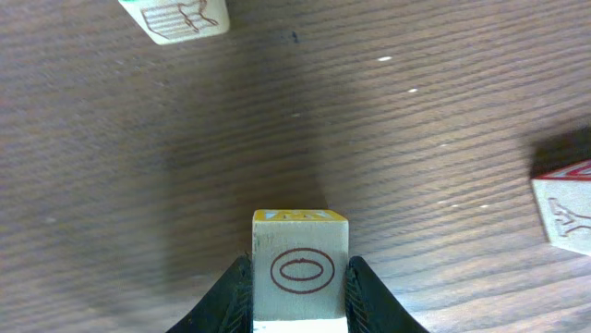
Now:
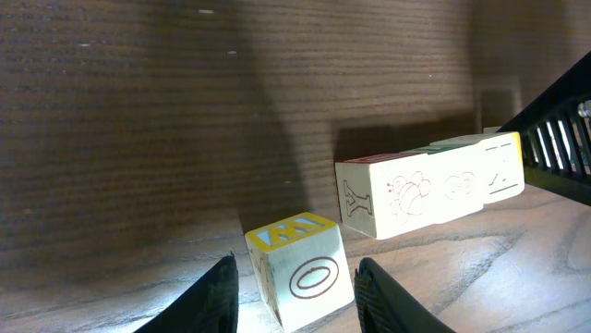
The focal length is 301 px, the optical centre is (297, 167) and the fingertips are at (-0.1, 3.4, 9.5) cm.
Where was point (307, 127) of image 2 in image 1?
[494, 147]
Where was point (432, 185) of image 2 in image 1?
out of view
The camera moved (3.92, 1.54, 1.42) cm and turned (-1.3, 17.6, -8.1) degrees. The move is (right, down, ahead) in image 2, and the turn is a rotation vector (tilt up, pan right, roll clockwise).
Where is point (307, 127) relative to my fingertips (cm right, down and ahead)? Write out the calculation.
Match in image 1: (494, 147)
Lens distortion: small
Corrected for the turn = (494, 147) rotated by (1.3, -17.6, 8.1) degrees = (383, 162)
Parallax in x = 383 - 307 = 76 px
Pixels from centre = 383 - 297 = 86 px
Depth = (focal length * move right - pixels from centre * move ahead) / parallax = (301 * 3.92 - 86 * 1.42) / 76 = (1179.92 - 122.12) / 76 = 1057.8 / 76 = 13.9 cm
Right of the camera = (x - centre x) * depth / focal length = (307 - 297) * 13.9 / 301 = 0.5 cm
Down from the camera = (y - centre y) * depth / focal length = (127 - 167) * 13.9 / 301 = -1.8 cm
Offset = (right, down, depth) - fingertips = (0.5, -1.8, 13.9) - (-0.1, 3.4, 9.5) = (0.6, -5.2, 4.4) cm
If I closed now, would that point be between the fingertips? no
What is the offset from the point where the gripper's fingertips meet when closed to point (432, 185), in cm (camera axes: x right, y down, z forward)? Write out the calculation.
Match in image 1: out of view, so can't triangulate
Estimated depth ~ 12.6 cm
Right of the camera = (x - centre x) * depth / focal length = (432 - 297) * 12.6 / 301 = 5.7 cm
Down from the camera = (y - centre y) * depth / focal length = (185 - 167) * 12.6 / 301 = 0.8 cm
Offset = (right, down, depth) - fingertips = (5.7, 0.8, 12.6) - (-0.1, 3.4, 9.5) = (5.8, -2.6, 3.1) cm
If I closed now, would that point be between the fingertips? no
